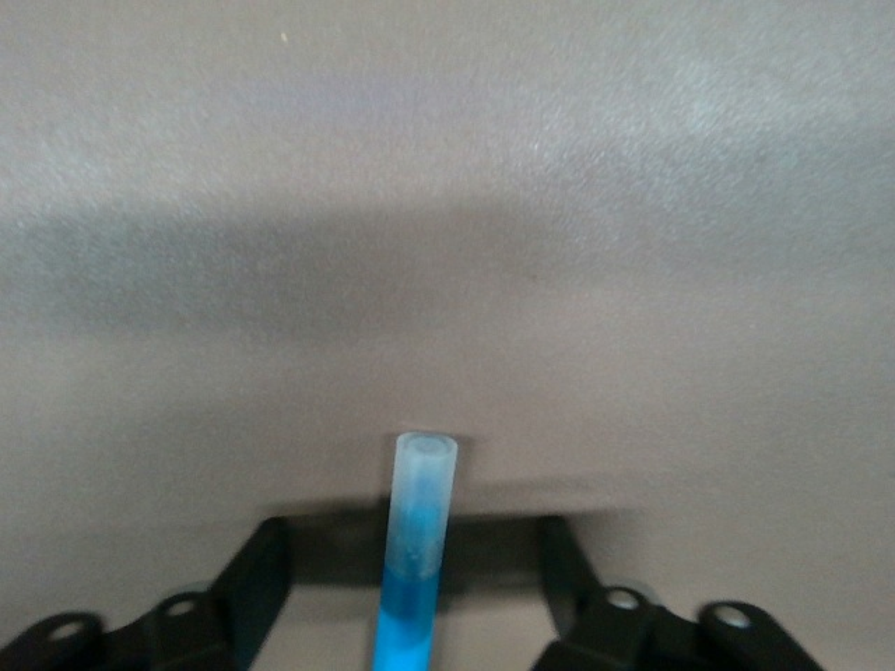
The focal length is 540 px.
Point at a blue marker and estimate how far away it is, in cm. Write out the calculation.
Pixel: (427, 455)
Edge pixels: (386, 550), (440, 556)
Size in the image = √((440 - 386)² + (556 - 550)²) = 54 px
Real size ≈ 1.3 cm
Distance = focal length · real size / size in the image = 540 · 1.3 / 54 = 13.0 cm
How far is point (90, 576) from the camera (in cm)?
14.7
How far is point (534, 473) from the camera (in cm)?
13.8
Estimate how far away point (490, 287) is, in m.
0.127
